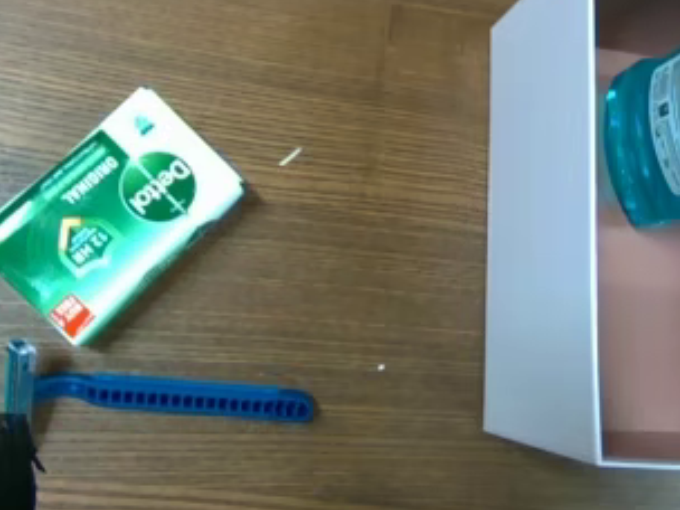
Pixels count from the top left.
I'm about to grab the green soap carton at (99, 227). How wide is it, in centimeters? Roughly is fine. 5 cm
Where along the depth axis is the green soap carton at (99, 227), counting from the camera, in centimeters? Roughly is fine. 27 cm
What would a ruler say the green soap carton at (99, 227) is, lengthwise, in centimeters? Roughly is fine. 8 cm
